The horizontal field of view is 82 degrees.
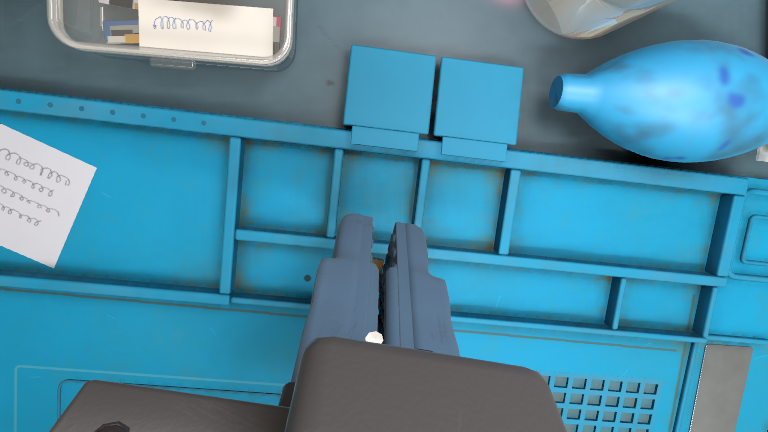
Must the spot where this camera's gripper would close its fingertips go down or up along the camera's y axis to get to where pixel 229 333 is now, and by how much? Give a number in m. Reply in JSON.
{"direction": "down", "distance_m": 0.040}

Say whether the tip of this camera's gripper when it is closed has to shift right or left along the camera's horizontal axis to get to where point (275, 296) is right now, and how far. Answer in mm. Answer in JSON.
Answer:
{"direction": "left", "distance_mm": 46}

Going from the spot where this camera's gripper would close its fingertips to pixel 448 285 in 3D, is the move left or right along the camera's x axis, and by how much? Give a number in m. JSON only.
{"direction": "right", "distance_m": 0.032}

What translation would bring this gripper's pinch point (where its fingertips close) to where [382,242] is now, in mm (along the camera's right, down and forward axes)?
(2, -1, 36)

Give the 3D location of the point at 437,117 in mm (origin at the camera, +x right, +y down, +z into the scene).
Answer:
(22, -41, 186)

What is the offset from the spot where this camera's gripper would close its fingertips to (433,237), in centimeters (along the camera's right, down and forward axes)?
(2.5, -0.3, 4.3)

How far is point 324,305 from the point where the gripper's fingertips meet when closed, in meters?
0.054

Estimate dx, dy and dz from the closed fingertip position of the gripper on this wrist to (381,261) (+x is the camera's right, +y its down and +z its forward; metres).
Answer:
(0.002, 0.004, 0.002)

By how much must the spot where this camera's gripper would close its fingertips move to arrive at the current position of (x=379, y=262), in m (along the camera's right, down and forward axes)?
(0.001, 0.004, 0.002)

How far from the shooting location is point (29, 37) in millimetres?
181

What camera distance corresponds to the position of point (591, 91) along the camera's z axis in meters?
0.169

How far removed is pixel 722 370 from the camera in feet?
0.720

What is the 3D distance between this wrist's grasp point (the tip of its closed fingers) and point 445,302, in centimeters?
4.6

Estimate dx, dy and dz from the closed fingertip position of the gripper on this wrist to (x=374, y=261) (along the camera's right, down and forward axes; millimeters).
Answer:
(-1, 4, 2)

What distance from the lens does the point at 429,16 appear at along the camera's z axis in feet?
0.626

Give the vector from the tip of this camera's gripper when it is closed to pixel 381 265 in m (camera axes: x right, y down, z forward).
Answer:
(0.002, 0.005, 0.002)

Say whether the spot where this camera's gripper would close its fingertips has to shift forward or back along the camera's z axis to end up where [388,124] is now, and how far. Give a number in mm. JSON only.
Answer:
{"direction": "forward", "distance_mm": 26}
